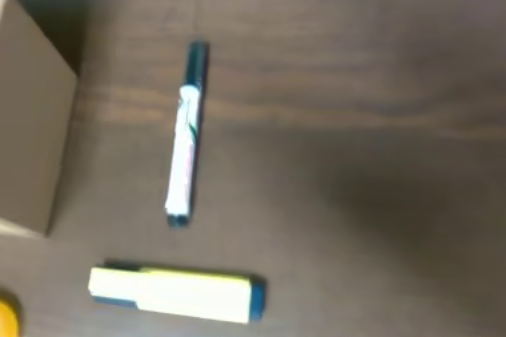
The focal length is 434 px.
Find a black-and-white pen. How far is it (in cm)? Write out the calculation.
Location: (184, 133)
Endpoints: (176, 227), (197, 40)
Size in the image = sqrt((197 - 176)^2 + (227 - 40)^2) = 188 px
True size: about 14.2 cm
Depth = focal length * true size / size in the image = 434 * 14.2 / 188 = 32.8 cm
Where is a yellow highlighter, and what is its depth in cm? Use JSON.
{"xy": [176, 295], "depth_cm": 28.3}
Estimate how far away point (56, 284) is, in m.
0.32
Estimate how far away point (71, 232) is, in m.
0.32
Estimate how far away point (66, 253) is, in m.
0.32
